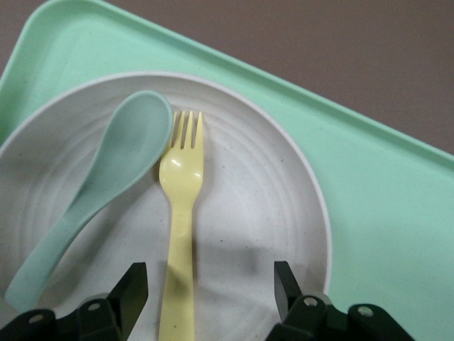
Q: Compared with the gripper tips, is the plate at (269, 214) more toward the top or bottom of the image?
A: top
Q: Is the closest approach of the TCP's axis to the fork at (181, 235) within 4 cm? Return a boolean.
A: true
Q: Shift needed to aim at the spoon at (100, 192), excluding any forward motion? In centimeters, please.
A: left: 6.0 cm, up: 4.9 cm
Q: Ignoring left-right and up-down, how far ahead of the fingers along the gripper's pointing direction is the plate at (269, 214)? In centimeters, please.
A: 1.1 cm
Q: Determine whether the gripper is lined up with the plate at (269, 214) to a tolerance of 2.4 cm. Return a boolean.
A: false
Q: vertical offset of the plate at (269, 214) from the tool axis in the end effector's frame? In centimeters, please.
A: up: 3.2 cm
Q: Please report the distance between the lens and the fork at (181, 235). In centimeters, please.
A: 16.2 cm
